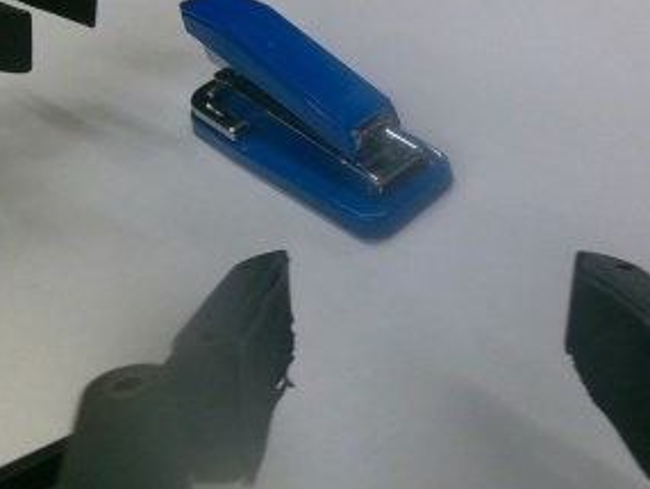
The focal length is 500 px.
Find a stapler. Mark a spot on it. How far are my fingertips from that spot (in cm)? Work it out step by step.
Where the fingertips would meet: at (424, 283), depth ≈ 11.2 cm
Stapler: at (292, 112), depth ≈ 20.1 cm
Forward = object depth − fingertip depth = 20.1 − 11.2 = 8.9 cm
Right of the fingertips ≈ -4.7 cm
Down from the fingertips ≈ -6.4 cm
Straight-line distance = √(forward² + right² + down²) = √(8.9² + (-4.7)² + (-6.4)²) = 11.9 cm
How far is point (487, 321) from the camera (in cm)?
15.7
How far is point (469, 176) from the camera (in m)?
0.202
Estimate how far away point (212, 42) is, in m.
0.207
